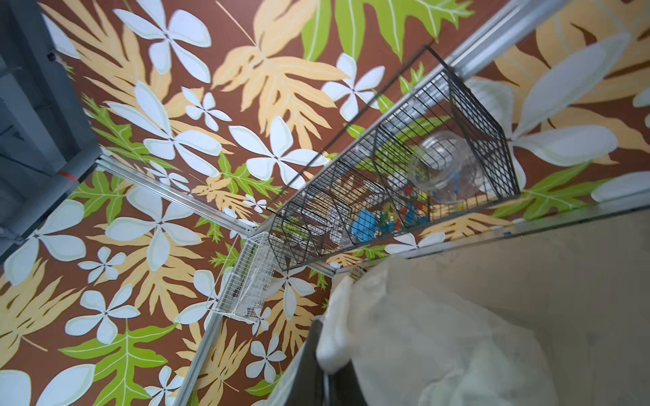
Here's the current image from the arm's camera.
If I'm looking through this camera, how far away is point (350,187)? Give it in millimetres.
559 mm.
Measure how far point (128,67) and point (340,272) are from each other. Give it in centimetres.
90.9 cm.
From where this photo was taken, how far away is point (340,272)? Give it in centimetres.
102.1 cm.
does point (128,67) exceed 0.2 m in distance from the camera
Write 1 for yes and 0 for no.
1
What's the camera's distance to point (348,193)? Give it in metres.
0.579 m.
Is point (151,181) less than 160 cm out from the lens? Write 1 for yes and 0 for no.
1
